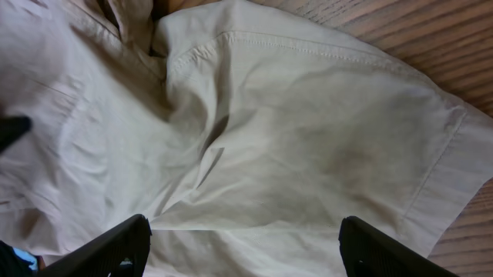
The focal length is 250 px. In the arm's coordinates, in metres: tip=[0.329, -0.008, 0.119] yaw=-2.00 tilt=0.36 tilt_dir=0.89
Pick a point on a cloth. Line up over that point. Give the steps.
Cloth: at (256, 134)
Where the gripper would land: (289, 146)
Offset right in the image ≈ -0.024 m
Offset up in the image ≈ 0.007 m
Image right, in the arm's axes = (cos(yaw), sin(yaw)) = (cos(-2.00), sin(-2.00)) = (-0.416, -0.909)
Image up, in the arm's axes = (-sin(yaw), cos(yaw)) = (0.909, -0.416)
Move = offset right × image right + offset up × image up = -0.024 × (-0.416, -0.909) + 0.007 × (0.909, -0.416) = (0.016, 0.019) m
Goal = tip + move = (0.329, -0.008) + (0.016, 0.019) = (0.345, 0.011) m
Distance to move = √(0.016² + 0.019²) = 0.025 m
Lined up to begin with (within 0.02 m)? 0.025 ≥ 0.02, so no
